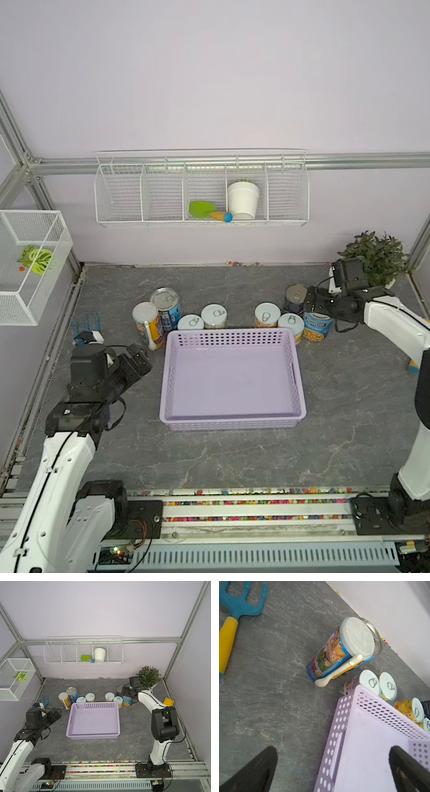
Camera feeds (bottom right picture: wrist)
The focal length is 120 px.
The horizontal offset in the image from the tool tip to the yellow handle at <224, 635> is 17.5 cm to the left.
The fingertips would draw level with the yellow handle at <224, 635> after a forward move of 14.6 cm.
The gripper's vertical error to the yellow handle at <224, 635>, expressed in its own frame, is 6.8 cm up.
